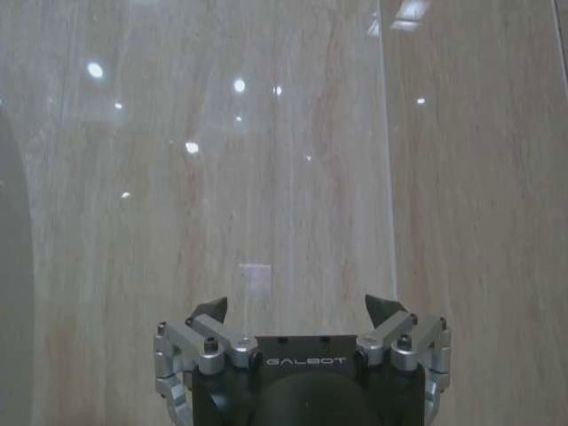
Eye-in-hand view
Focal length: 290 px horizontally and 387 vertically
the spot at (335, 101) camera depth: 38 cm
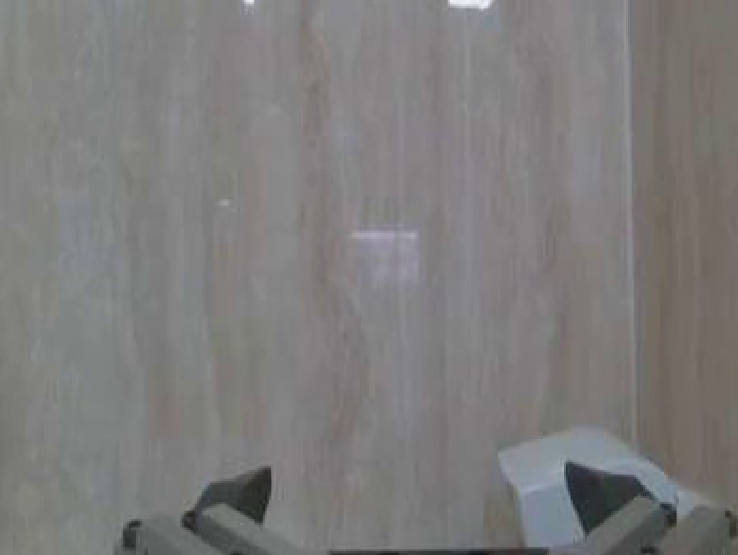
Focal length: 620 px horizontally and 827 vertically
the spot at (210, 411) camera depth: 53 cm
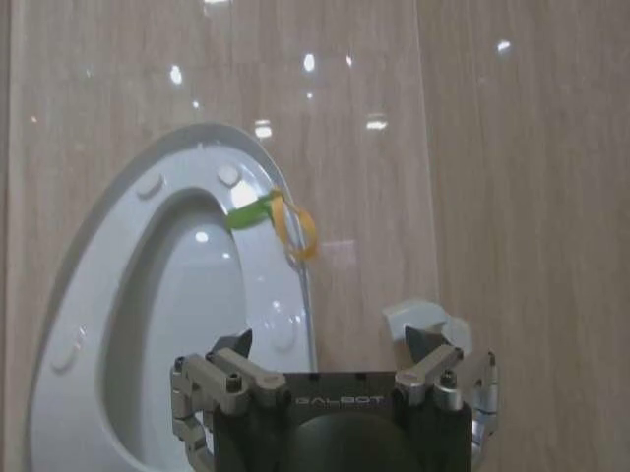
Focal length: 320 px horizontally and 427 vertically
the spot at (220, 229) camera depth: 51 cm
